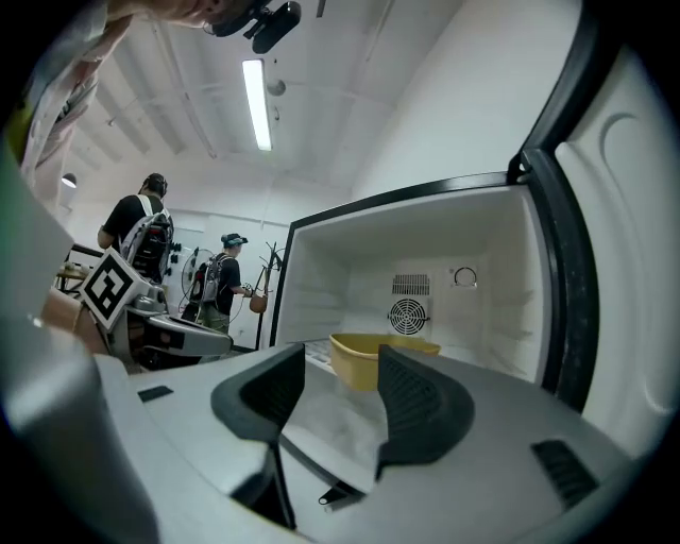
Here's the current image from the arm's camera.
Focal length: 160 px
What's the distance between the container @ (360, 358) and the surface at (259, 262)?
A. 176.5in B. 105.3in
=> B.
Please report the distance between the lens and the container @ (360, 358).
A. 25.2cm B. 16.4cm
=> B.
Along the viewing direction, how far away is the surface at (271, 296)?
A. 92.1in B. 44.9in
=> A.
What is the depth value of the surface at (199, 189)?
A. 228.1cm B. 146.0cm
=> A.
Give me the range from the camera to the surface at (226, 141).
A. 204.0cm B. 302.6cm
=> A.
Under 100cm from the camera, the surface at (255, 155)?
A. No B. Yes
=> A.
